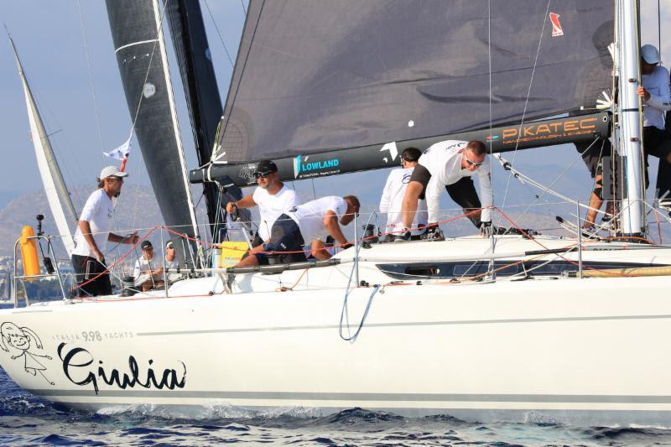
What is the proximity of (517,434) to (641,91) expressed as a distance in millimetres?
3175

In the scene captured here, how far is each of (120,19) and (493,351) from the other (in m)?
11.1

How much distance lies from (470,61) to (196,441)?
4700 mm

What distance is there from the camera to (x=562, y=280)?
11.3 m

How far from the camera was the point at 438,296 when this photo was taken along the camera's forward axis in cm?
1183

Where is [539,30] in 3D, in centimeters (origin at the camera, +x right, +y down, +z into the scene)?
(173, -163, 1505)

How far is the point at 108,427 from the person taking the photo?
45.3ft

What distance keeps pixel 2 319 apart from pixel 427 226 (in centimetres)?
418

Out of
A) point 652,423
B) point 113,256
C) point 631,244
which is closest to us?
point 652,423

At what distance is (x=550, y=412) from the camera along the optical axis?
1155 cm

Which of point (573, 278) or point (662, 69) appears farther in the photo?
point (662, 69)

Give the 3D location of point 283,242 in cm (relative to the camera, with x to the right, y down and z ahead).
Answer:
(-41, 15, 1426)

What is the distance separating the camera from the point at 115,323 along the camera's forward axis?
13969 millimetres

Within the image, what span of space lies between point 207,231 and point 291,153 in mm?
1086

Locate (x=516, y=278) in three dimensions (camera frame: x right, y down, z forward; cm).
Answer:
(121, 37, 1190)

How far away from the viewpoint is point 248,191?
31.9 meters

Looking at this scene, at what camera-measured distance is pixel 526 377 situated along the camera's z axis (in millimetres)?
11500

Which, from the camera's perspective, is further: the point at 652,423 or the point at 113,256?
the point at 113,256

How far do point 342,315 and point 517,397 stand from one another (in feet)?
4.70

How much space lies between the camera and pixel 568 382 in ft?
37.2

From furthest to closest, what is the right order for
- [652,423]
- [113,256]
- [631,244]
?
[113,256]
[631,244]
[652,423]

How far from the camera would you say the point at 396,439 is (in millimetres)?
11656
